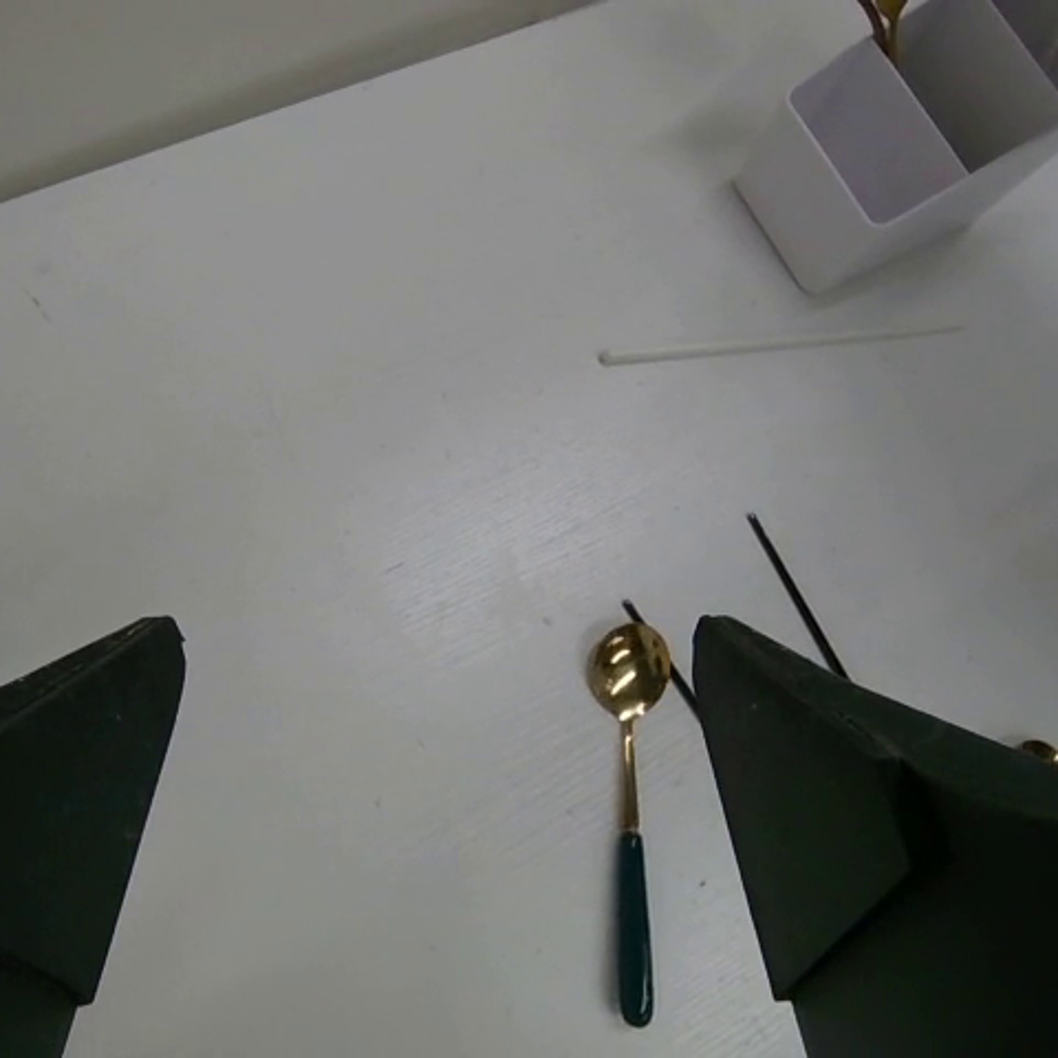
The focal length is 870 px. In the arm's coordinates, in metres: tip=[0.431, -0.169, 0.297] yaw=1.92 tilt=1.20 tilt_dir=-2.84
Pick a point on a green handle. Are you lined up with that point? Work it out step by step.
Green handle: pixel (633, 926)
Going straight down, the gripper lands at: (377, 752)
Offset right in the picture ≈ 0.121 m
Offset up in the picture ≈ -0.079 m
Picture right, in the arm's axes = (cos(yaw), sin(yaw)) = (cos(1.92), sin(1.92)) = (-0.342, 0.940)
Picture up, in the arm's axes = (-sin(yaw), cos(yaw)) = (-0.940, -0.342)
Move = offset right × picture right + offset up × picture up = 0.121 × (-0.342, 0.940) + (-0.079) × (-0.940, -0.342) = (0.033, 0.141) m
New position = tip + move = (0.431, -0.169) + (0.033, 0.141) = (0.464, -0.028) m
Length of the move = √(0.033² + 0.141²) = 0.145 m
Lined up (within 0.02 m)? 0.145 ≥ 0.02, so no
